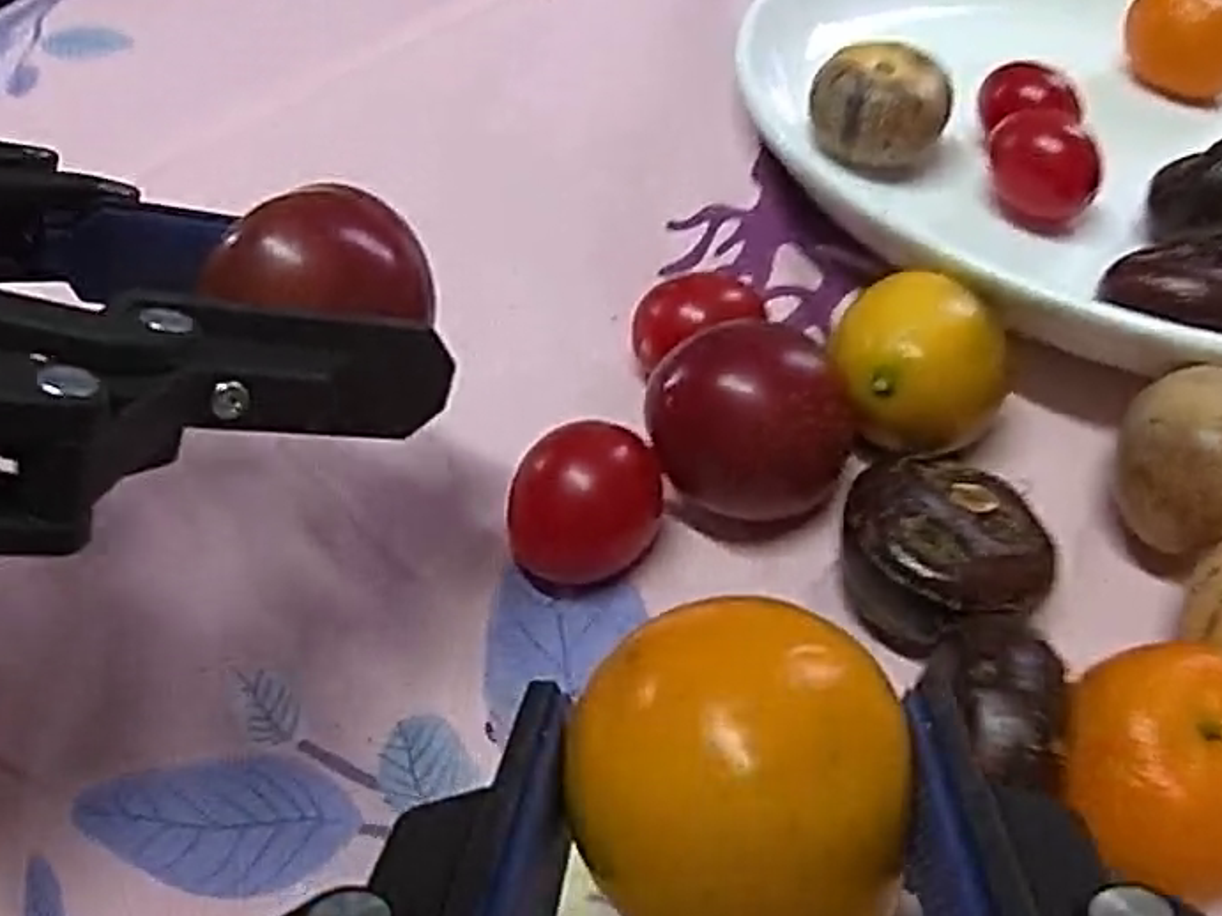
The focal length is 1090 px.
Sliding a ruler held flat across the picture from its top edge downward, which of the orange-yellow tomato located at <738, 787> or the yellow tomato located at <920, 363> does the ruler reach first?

the yellow tomato

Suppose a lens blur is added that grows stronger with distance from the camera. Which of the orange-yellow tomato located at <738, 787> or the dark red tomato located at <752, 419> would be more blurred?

the dark red tomato

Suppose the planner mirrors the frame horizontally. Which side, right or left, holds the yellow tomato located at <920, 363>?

left

